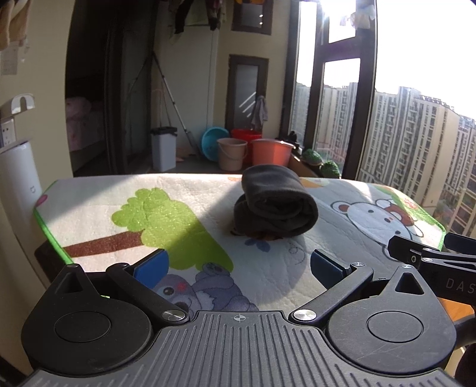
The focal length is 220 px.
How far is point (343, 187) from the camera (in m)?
0.54
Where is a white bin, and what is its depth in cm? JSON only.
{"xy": [164, 136], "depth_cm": 179.6}
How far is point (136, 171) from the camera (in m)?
1.78
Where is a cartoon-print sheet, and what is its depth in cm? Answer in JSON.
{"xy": [100, 222], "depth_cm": 32.2}
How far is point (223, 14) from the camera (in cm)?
154.8
